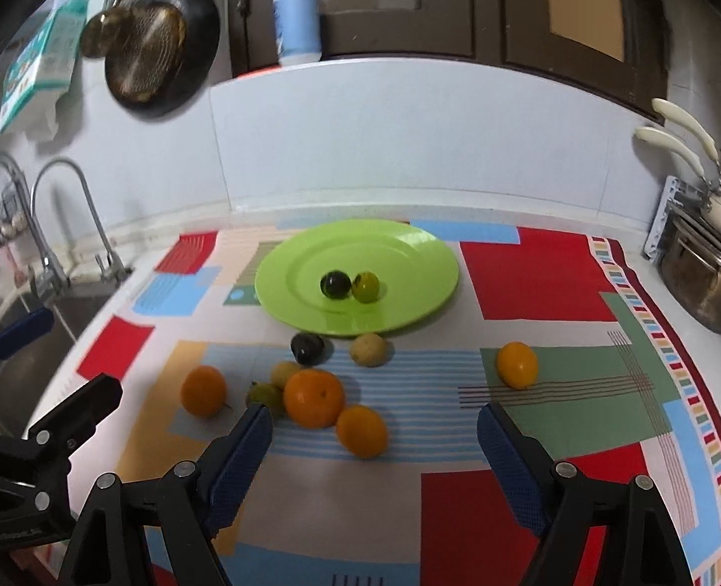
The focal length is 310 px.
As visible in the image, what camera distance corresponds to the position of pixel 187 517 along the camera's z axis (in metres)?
0.047

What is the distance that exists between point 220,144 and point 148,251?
0.829ft

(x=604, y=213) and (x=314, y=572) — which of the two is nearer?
(x=314, y=572)

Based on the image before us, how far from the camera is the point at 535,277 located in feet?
1.074

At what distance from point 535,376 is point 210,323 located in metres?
0.309

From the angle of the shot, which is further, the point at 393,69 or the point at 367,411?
the point at 393,69

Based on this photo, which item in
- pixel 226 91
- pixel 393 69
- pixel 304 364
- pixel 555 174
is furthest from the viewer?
pixel 555 174

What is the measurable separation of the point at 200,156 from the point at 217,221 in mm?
109

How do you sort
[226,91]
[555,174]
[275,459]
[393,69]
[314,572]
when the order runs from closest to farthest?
[314,572] → [275,459] → [393,69] → [226,91] → [555,174]

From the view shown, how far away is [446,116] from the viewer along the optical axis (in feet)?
1.111

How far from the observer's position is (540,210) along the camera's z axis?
386 millimetres

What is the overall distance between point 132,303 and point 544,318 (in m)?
0.492

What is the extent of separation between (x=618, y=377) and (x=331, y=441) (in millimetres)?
261

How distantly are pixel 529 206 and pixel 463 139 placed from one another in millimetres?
137

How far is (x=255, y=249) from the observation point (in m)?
0.414

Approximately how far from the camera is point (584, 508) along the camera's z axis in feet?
0.146

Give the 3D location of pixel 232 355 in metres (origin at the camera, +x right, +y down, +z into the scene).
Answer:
(-0.118, 0.055, 0.260)

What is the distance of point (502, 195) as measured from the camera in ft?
1.292

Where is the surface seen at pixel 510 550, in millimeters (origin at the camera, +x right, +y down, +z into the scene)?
(87, 149, 116)

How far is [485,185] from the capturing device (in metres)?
0.389

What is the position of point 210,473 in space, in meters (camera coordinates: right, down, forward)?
(-0.041, 0.047, 0.065)

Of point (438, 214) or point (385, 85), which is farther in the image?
point (438, 214)

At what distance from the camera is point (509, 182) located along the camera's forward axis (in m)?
0.380
